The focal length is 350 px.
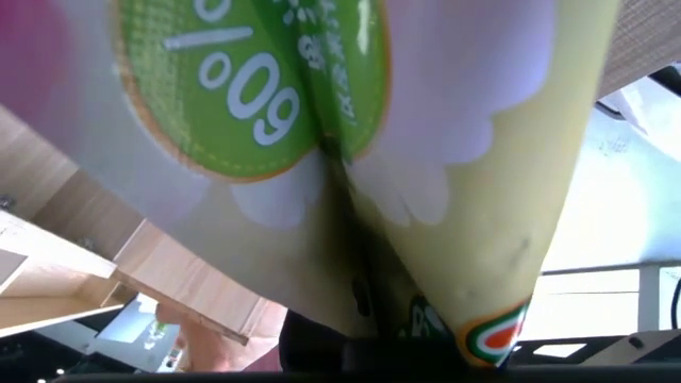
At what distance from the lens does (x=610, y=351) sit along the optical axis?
38.2 centimetres

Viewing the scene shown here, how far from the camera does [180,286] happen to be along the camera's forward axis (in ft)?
2.123

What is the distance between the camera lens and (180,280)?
0.649m

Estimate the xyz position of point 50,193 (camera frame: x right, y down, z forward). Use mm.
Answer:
(-483, 6, 578)

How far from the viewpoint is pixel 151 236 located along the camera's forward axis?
0.639 meters

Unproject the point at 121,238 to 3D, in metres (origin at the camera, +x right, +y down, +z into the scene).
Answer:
(-0.379, 0.086, 0.604)

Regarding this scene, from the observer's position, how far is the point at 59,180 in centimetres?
57.5

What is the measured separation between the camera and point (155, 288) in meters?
0.629

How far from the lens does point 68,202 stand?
0.593 meters

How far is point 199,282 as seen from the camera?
26.11 inches

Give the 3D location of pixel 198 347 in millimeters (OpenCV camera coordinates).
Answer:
(-284, 319, 699)

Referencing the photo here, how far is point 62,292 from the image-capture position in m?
1.160
